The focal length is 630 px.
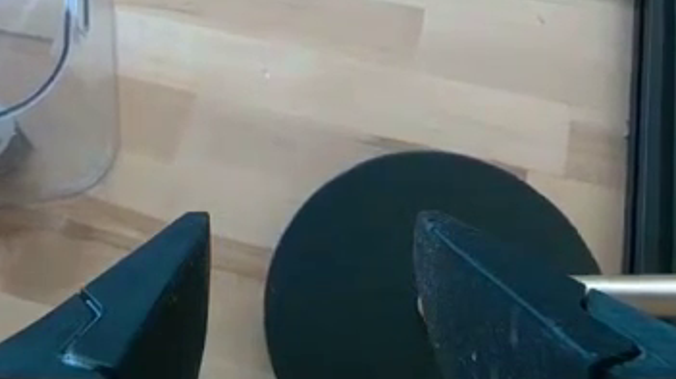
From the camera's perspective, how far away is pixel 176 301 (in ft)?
0.254

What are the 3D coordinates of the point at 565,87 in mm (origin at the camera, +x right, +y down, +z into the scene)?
(124, -57, 360)

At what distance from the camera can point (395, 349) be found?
0.921 feet

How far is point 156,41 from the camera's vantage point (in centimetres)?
35.9

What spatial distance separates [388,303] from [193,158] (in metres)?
0.128

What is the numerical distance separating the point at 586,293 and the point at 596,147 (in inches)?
11.39

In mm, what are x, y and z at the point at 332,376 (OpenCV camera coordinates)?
(-3, 79, 276)

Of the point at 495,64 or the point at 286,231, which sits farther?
the point at 495,64

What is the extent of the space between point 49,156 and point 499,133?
0.245m

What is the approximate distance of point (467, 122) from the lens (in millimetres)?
349

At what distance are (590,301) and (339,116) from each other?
0.903ft

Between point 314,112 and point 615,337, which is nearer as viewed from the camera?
point 615,337

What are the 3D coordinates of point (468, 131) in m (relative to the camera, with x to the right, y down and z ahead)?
(0.069, -0.032, 0.347)

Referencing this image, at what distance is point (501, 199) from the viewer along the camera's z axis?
0.307 metres

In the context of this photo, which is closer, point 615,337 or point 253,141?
point 615,337

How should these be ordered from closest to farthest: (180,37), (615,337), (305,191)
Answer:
(615,337) → (305,191) → (180,37)

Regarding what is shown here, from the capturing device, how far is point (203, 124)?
341mm

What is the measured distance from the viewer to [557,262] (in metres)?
0.298

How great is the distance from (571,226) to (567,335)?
0.813ft

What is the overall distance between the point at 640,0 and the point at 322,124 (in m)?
0.202

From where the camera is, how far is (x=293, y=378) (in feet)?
0.901

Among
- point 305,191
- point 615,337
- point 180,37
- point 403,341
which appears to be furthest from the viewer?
point 180,37

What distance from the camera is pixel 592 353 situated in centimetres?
6.6
